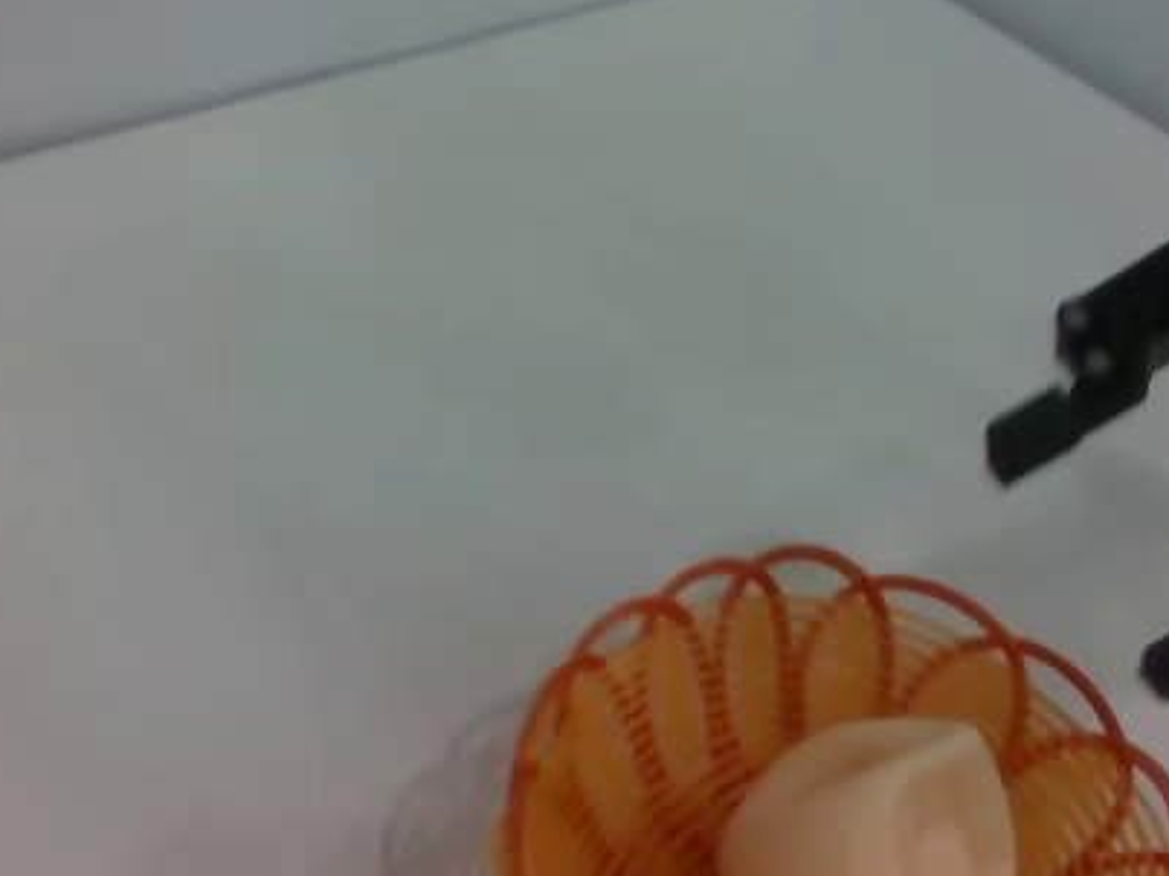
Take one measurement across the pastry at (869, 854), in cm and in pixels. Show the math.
Actual span ≈ 6.0 cm
Edges: (717, 854), (1016, 854)
Span in the image = 1016 - 717 = 299 px
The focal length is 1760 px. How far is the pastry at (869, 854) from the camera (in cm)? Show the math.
Distance = focal length · actual span / span in the image = 1760 · 6.0 / 299 = 35.3 cm
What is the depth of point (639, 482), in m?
0.506
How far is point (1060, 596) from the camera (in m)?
0.540
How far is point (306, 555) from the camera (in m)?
0.432
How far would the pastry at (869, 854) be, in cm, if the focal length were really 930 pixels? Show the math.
Distance = focal length · actual span / span in the image = 930 · 6.0 / 299 = 18.7 cm
